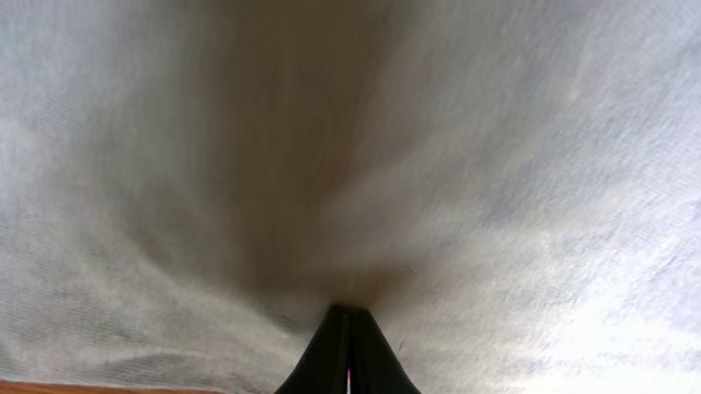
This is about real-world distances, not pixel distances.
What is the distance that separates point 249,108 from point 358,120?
2.3 cm

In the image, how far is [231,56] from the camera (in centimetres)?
6.9

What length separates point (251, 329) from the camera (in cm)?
9.9

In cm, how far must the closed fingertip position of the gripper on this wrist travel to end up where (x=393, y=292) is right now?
1.5

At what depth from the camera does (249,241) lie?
87mm

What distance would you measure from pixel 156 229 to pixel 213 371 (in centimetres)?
5.0

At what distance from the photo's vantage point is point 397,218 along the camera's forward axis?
8.3 centimetres

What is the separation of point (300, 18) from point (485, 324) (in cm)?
8.6

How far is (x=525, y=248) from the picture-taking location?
0.278 feet

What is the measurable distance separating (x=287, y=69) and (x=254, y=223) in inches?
1.43

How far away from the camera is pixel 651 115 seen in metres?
0.071

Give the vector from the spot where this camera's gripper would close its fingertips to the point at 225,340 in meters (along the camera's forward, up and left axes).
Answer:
(0.006, -0.007, 0.035)

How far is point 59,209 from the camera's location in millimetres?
85

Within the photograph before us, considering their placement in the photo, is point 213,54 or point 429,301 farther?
point 429,301

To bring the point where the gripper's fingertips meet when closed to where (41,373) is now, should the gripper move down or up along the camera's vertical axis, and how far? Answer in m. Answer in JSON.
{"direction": "down", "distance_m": 0.021}

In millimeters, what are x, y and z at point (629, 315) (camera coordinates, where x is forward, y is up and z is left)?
(92, -31, -72)

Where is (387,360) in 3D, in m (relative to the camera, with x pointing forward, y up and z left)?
(0.064, -0.030, -0.006)

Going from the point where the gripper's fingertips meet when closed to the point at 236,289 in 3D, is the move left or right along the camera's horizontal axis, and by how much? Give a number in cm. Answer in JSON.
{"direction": "left", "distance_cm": 2.9}

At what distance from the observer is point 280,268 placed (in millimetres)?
90

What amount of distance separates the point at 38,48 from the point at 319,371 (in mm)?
82

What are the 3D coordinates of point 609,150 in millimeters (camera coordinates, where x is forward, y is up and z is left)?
(74, 10, -54)

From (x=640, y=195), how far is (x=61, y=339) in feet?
0.516

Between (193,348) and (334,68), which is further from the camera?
(193,348)

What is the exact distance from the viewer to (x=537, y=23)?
0.065 m
